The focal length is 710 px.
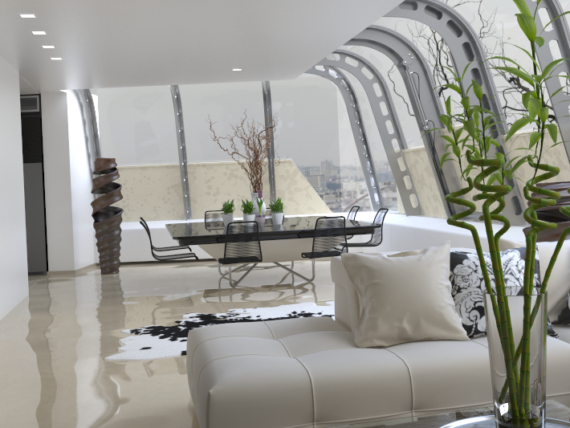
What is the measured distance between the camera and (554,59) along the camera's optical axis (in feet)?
21.1

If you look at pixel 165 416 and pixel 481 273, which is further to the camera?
pixel 165 416

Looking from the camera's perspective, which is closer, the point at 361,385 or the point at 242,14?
the point at 361,385

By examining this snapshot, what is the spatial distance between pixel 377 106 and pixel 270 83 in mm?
2240

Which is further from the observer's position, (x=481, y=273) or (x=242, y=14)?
(x=242, y=14)

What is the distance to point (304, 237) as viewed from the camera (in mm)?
8430

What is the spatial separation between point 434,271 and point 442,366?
597 mm

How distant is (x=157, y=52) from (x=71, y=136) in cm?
390

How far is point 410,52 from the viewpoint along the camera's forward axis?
29.6 ft

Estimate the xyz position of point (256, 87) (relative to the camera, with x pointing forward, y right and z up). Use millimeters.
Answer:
(12112, -485, 2154)

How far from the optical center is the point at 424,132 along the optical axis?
9.18m

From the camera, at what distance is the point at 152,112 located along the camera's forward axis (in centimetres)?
1240

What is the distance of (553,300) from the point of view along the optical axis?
3.87 m

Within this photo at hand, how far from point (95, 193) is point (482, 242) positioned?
6398 mm

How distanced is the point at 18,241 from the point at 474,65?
19.1 ft

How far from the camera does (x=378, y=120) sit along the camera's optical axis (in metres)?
10.7

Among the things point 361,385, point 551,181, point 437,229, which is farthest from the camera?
point 437,229

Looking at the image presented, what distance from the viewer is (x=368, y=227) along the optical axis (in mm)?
8502

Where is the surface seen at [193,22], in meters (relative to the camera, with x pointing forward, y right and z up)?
(6.86, -0.88, 1.85)

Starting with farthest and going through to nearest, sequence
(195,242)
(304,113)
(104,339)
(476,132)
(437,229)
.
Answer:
(304,113) > (437,229) > (195,242) > (104,339) > (476,132)

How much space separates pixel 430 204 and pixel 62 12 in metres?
6.03

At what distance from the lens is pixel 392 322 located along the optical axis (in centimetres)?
361

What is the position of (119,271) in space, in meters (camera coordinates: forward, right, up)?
(11.44, -2.62, -0.91)
